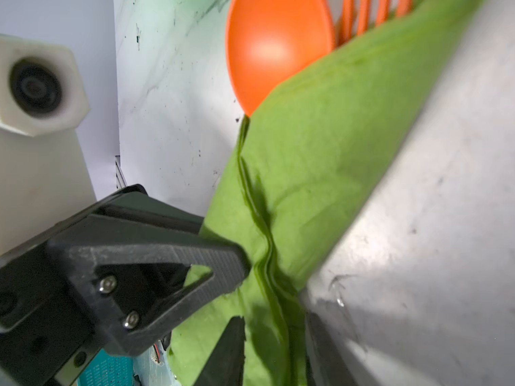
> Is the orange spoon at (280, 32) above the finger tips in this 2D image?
Yes.
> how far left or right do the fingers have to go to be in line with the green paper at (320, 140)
Right 0.6 inches.
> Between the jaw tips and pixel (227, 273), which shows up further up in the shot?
Pixel (227, 273).
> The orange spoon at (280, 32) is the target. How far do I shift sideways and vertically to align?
Right 0.1 inches / up 3.9 inches.
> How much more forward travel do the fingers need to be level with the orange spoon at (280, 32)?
0.8 inches.
